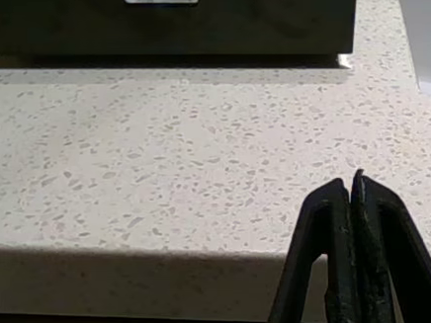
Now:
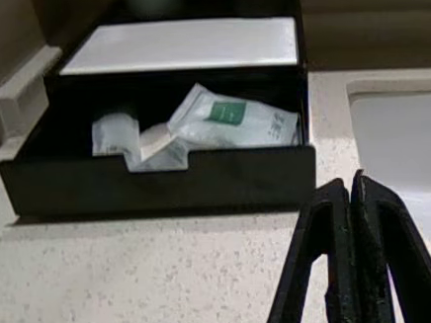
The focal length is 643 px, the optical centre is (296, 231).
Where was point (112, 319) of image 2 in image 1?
[94, 169]
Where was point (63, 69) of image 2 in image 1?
out of view
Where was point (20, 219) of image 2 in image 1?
out of view
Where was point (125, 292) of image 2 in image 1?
[112, 141]
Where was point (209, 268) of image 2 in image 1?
[218, 119]
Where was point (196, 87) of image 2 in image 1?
out of view
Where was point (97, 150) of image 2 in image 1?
out of view
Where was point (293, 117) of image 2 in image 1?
out of view
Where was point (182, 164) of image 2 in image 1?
out of view
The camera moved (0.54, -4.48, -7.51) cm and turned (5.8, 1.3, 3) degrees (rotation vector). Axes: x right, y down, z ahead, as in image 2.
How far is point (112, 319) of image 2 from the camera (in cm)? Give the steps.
Same point in image 1: (94, 169)
Lens distortion: small
Corrected for the turn = (94, 169) rotated by (-5.8, -1.3, -3) degrees = (77, 245)
Shift in y = 245 - 319 = -74 px
Pixels from centre = 245 - 231 = 14 px
Depth = (focal length * move down - pixels from centre * move ahead) / shift = (643 * (-4.48) - 14 * (-7.51)) / (-74) = (-2880.64 - (-105.14)) / (-74) = -2775.5 / (-74) = 37.5 cm
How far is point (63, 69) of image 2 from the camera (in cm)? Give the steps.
Same point in image 1: out of view, so can't triangulate
Depth by eye: about 53.4 cm
